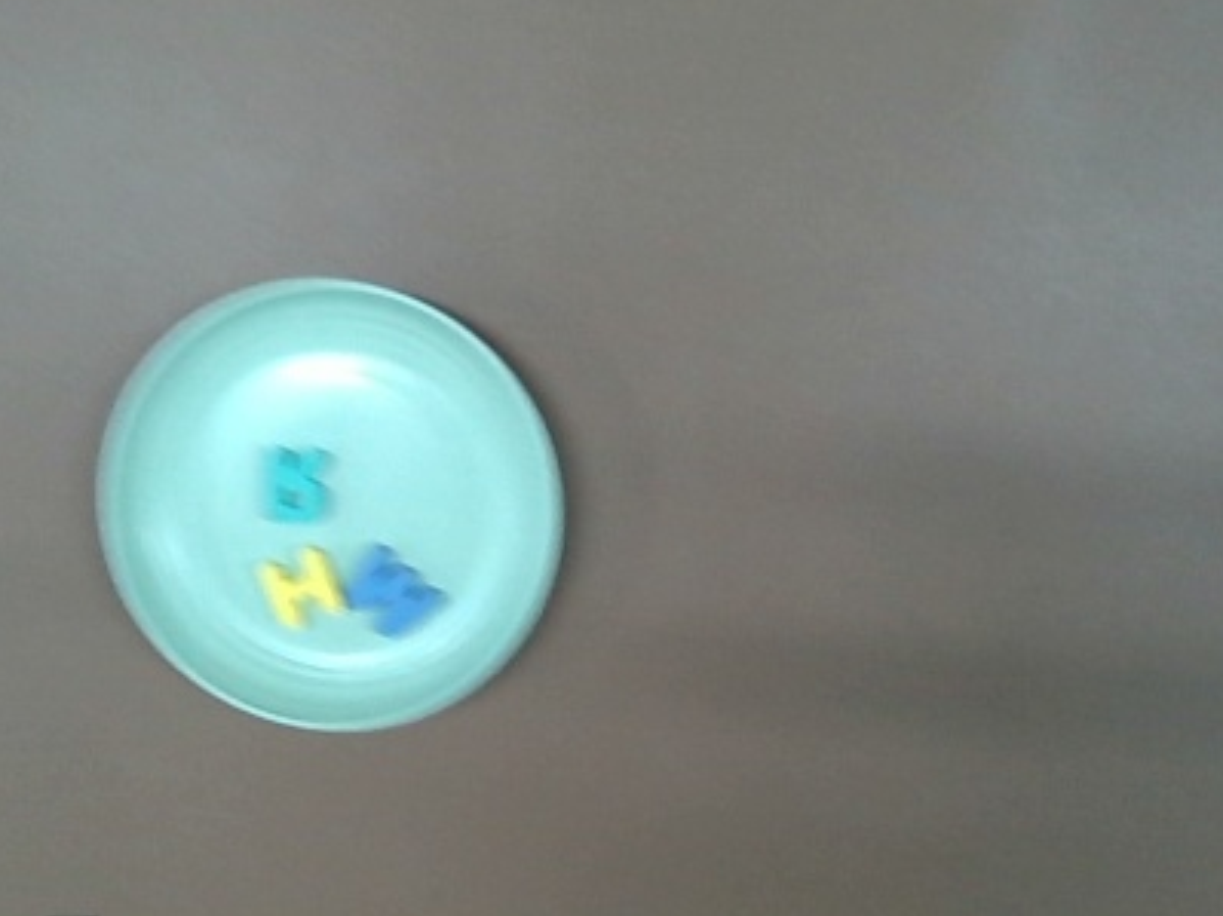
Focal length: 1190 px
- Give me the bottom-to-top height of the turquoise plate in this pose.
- 0.022 metres
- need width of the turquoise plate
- 0.203 metres
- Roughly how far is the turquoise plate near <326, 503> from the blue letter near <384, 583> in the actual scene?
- 0.045 metres
